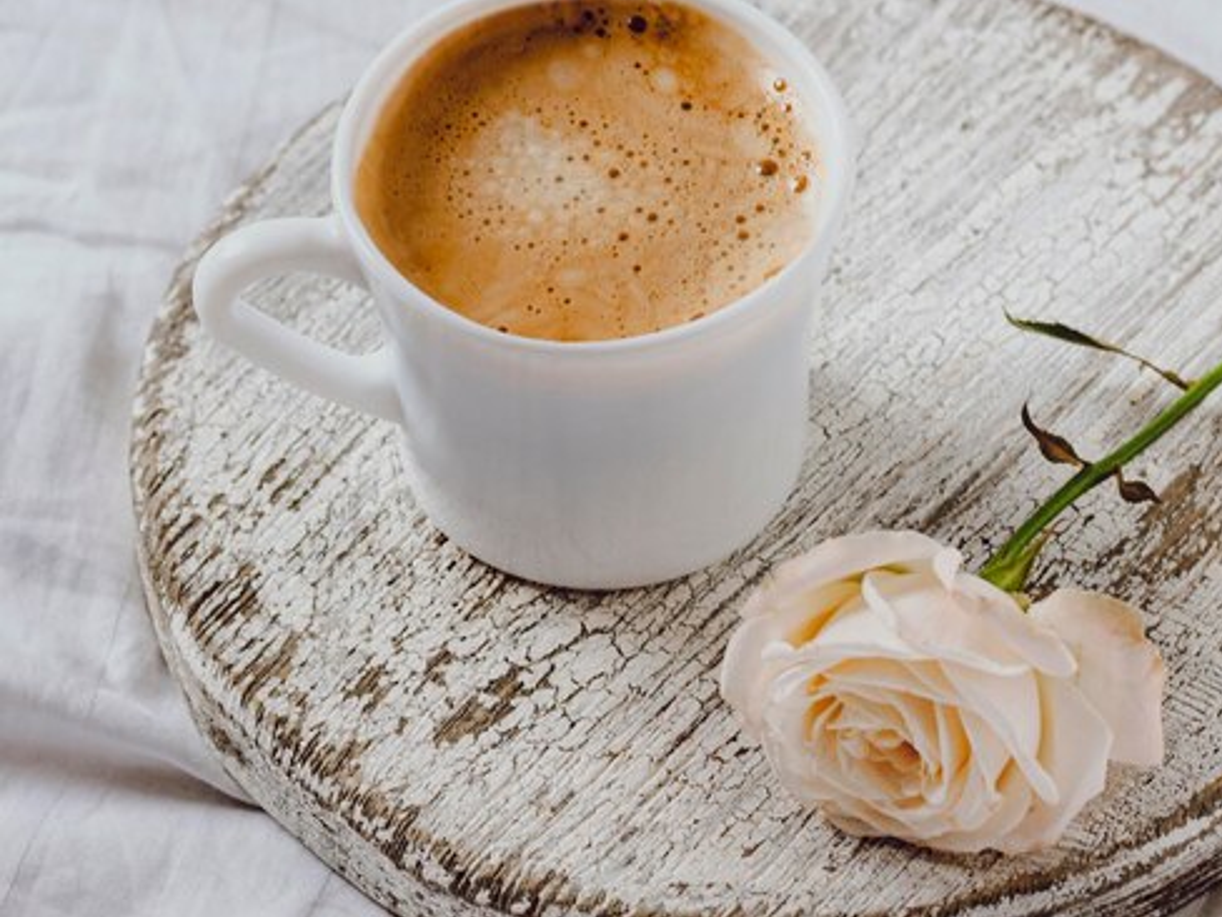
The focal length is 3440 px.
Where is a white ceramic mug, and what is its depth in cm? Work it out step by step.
Location: (559, 407)
Edges: (219, 241), (805, 442)
Apparent size = sqrt((805 - 219)^2 + (442 - 241)^2) = 620 px
Real size: about 10.4 cm
Depth = focal length * real size / apparent size = 3440 * 10.4 / 620 = 57.7 cm
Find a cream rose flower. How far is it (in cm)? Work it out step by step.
Location: (942, 692)
Edges: (727, 652), (1163, 742)
Apparent size = sqrt((1163 - 727)^2 + (742 - 652)^2) = 445 px
Real size: about 7.1 cm
Depth = focal length * real size / apparent size = 3440 * 7.1 / 445 = 54.9 cm
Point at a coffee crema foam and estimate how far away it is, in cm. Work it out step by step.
Location: (592, 171)
Edges: (356, 181), (812, 161)
Apparent size = sqrt((812 - 356)^2 + (181 - 161)^2) = 456 px
Real size: about 7.9 cm
Depth = focal length * real size / apparent size = 3440 * 7.9 / 456 = 59.6 cm
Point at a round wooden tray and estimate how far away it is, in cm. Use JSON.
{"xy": [915, 422], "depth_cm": 62.9}
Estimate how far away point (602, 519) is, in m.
0.587
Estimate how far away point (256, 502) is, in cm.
61.8
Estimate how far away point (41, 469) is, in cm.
64.9
